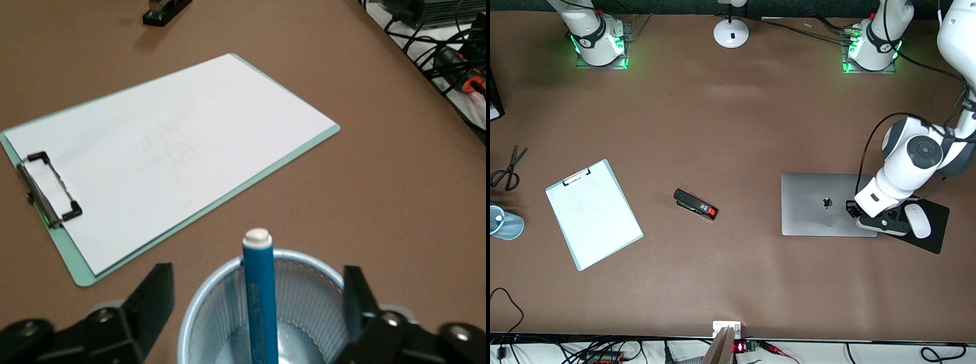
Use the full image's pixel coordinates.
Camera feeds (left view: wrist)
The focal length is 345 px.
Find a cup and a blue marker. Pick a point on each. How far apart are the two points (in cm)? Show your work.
Cup: pixel (210, 311), depth: about 18.0 cm
Blue marker: pixel (257, 294), depth: about 16.7 cm
Offset in the image plane: about 2.9 cm
Depth offset = 18.0 - 16.7 = 1.3 cm
Total distance = sqrt(offset in the image plane^2 + depth offset^2) = sqrt(2.9^2 + 1.3^2) = 3.2 cm
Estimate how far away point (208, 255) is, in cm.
28.6
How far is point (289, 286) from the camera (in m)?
0.203
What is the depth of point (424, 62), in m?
0.558
